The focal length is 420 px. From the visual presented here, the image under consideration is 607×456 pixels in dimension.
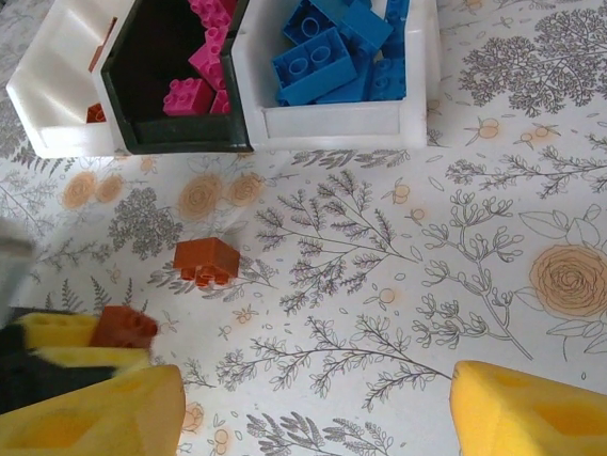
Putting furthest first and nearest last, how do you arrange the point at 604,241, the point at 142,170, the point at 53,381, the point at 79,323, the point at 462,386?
the point at 142,170 > the point at 79,323 > the point at 604,241 > the point at 53,381 > the point at 462,386

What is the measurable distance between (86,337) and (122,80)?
195 millimetres

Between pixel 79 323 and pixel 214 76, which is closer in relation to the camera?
pixel 79 323

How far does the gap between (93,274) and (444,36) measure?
13.26 inches

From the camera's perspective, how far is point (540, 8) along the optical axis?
28.4 centimetres

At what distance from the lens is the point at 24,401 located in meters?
0.186

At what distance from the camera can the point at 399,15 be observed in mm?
298

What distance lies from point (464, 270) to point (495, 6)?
20.3 cm

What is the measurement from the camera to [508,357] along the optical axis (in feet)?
0.686

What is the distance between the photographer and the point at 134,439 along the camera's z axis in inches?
2.79

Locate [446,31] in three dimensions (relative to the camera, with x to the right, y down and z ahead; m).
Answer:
(0.107, -0.147, 0.307)

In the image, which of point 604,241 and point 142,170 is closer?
point 604,241

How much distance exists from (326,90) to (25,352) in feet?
0.741

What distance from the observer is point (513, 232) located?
9.14 inches

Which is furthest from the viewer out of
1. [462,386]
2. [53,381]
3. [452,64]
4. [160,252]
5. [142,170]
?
[142,170]

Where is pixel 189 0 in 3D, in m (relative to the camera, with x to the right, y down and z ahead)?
(-0.097, -0.193, 0.352)

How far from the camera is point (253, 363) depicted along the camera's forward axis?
262 millimetres

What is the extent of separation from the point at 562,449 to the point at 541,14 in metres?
0.314

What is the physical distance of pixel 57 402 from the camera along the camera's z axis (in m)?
0.075

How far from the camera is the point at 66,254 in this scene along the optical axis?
37.2 centimetres

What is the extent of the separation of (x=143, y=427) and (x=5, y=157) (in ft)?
1.721

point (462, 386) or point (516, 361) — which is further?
point (516, 361)

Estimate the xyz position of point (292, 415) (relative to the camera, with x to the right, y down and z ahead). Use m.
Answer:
(-0.006, 0.108, 0.240)
